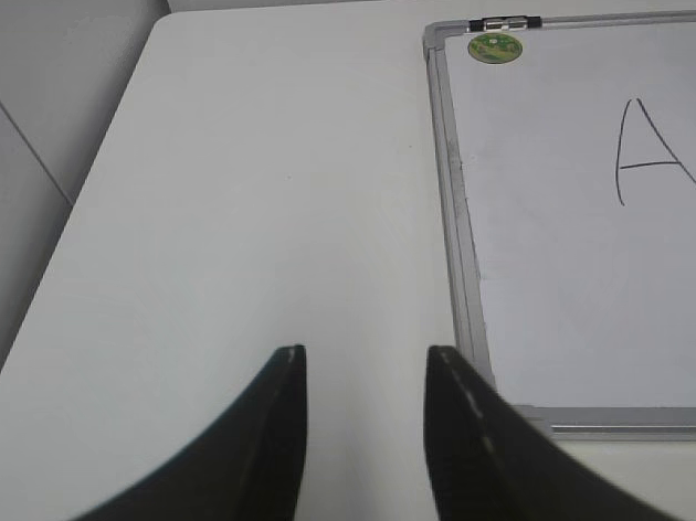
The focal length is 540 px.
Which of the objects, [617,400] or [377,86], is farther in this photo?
[377,86]

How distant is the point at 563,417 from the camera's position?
0.33 meters

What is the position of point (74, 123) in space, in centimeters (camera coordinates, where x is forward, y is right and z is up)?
(52.2, -26.3, 13.3)

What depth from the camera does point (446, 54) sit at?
55.9cm

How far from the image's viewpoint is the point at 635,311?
368 mm

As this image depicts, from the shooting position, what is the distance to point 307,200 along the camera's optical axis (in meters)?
0.46

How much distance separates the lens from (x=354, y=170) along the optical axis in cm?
47.6

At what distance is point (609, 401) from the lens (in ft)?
1.10

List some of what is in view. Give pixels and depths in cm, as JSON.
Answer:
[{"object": "white table", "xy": [248, 194], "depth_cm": 46.9}]

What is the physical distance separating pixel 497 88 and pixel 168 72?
1.146 feet

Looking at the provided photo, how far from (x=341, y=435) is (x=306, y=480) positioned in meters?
0.03

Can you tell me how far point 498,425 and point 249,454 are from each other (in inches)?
1.50

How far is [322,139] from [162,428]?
11.17 inches

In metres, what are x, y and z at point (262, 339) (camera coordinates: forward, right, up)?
(0.383, -0.060, -0.055)

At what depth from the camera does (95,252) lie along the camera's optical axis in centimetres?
44.3

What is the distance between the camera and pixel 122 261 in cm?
43.6

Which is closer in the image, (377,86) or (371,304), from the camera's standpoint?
(371,304)

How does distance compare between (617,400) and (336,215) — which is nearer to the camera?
(617,400)
